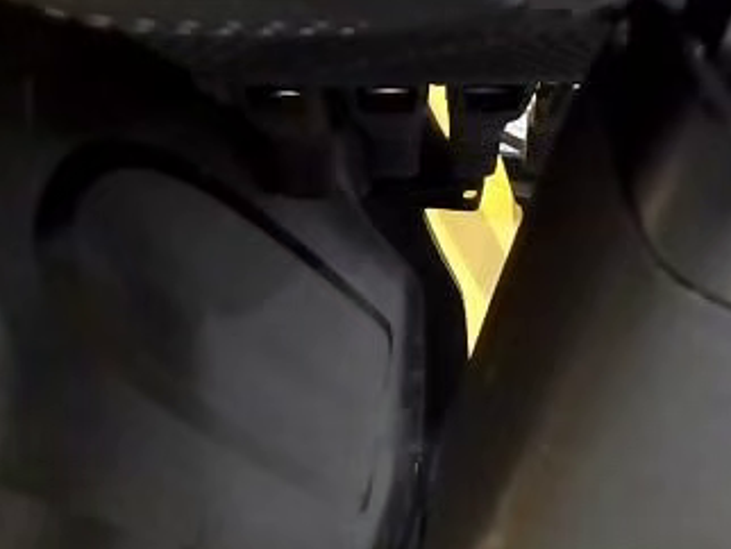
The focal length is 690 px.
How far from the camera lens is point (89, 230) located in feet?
0.42

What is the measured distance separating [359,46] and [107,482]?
0.10m

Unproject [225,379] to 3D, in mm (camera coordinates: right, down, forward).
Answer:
(-30, 23, 157)

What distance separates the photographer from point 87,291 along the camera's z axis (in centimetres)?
12.9

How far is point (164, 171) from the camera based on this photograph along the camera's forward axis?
0.14m

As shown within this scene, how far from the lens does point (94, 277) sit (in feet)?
0.43

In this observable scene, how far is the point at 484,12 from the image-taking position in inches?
2.32

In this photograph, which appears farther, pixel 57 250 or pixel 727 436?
pixel 57 250

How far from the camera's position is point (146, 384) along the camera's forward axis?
13.9 cm

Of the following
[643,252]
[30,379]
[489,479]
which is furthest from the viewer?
[30,379]

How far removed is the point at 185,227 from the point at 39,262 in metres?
0.03

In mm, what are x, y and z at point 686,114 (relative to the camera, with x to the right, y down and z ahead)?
(25, -12, 49)

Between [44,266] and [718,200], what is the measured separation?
10.9 centimetres

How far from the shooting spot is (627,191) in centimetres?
5.4

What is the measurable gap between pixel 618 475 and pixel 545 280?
19 millimetres

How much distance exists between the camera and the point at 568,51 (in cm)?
6.8

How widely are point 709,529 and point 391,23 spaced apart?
0.06m

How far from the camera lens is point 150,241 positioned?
140 mm

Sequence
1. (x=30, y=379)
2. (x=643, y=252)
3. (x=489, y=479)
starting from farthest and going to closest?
1. (x=30, y=379)
2. (x=489, y=479)
3. (x=643, y=252)

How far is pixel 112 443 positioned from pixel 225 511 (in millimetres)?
34

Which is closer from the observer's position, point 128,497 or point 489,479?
point 489,479

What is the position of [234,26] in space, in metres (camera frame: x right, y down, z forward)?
(-0.013, -0.024, 0.067)

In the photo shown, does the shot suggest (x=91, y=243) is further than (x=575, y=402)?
Yes
